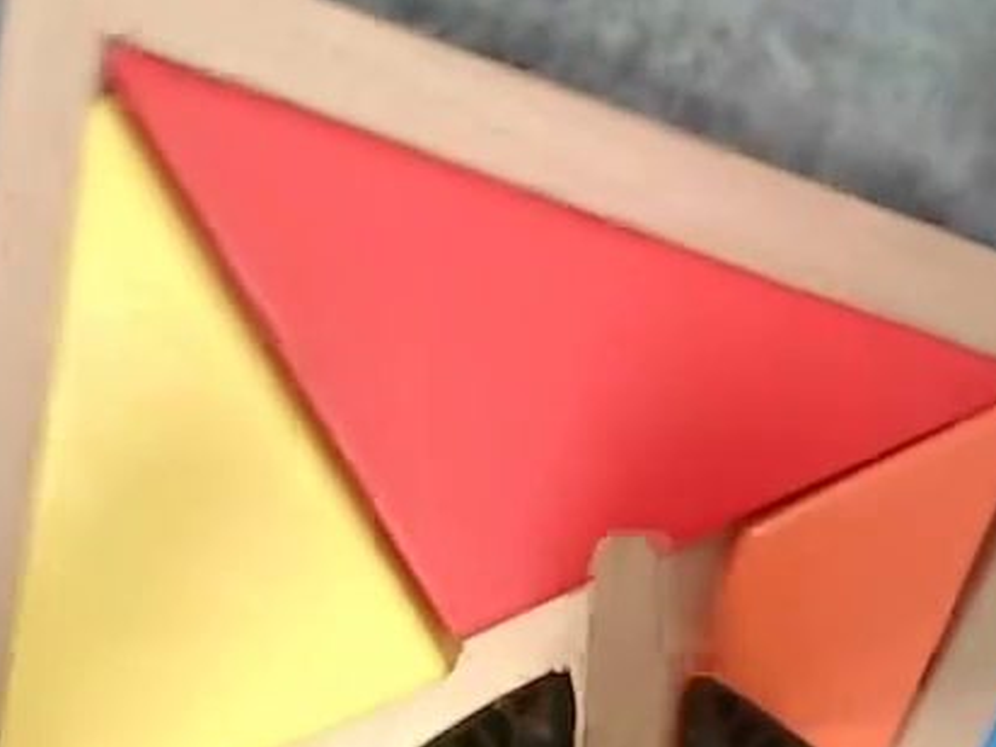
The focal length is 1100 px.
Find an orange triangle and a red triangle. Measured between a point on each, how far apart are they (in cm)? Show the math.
Orange triangle: at (854, 586), depth ≈ 12.2 cm
Red triangle: at (547, 342), depth ≈ 11.4 cm
Difference in the image plane ≈ 4.2 cm
Depth difference = 12.2 − 11.4 = 0.8 cm
Distance = √(difference in the image plane² + depth difference²) = √(4.2² + 0.8²) = 4.3 cm
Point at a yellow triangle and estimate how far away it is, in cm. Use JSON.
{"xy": [165, 511], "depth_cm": 12.3}
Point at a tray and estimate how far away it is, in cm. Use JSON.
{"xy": [595, 139], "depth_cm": 10.7}
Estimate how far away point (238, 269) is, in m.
0.112
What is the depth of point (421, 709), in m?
0.141
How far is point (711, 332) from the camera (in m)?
0.113
